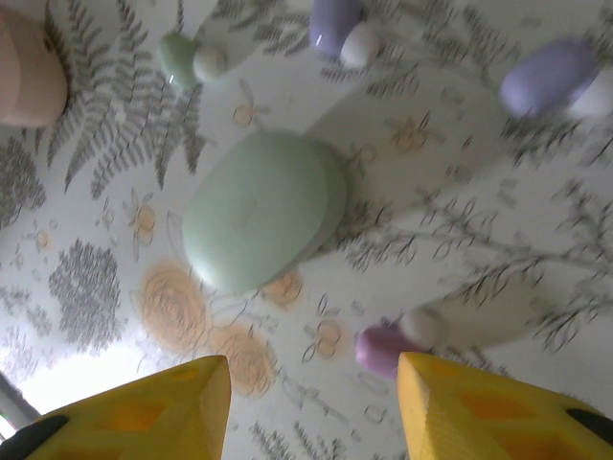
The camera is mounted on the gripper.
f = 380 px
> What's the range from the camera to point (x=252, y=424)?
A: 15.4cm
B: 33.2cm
A
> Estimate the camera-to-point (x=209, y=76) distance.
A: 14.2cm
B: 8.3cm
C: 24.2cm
A
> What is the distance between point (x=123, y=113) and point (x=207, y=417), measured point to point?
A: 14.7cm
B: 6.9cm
A
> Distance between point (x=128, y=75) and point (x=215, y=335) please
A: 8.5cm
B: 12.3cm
B
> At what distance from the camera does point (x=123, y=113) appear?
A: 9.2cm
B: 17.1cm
B
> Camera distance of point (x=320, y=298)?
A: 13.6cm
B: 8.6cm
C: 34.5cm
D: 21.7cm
A
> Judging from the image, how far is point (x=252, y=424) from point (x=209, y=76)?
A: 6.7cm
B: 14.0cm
B
